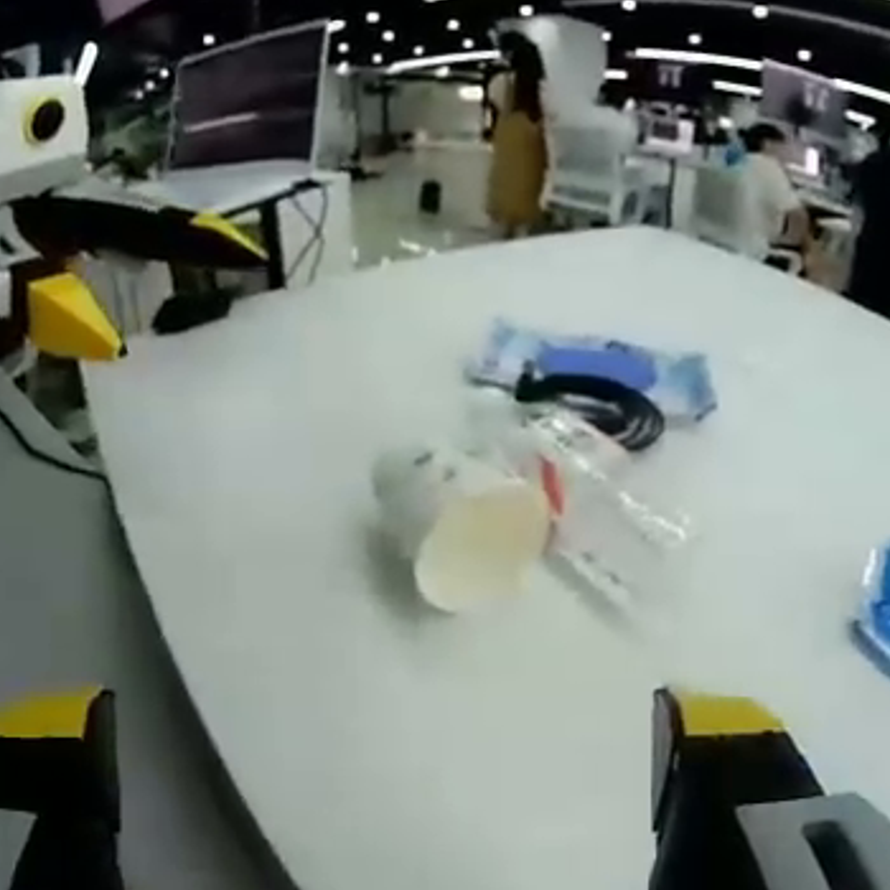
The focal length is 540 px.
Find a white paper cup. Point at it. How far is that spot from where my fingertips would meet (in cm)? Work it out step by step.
Where the fingertips would meet: pixel (424, 681), depth: about 12.8 cm
White paper cup: pixel (471, 525), depth: about 23.4 cm
Forward = object depth - fingertip depth = 23.4 - 12.8 = 10.6 cm
Right of the fingertips: about 2.9 cm
Down from the fingertips: about -2.8 cm
Total distance = sqrt(forward^2 + right^2 + down^2) = sqrt(10.6^2 + 2.9^2 + (-2.8)^2) = 11.3 cm
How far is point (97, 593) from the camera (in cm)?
26.2
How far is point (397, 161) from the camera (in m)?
4.982
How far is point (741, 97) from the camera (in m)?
3.389
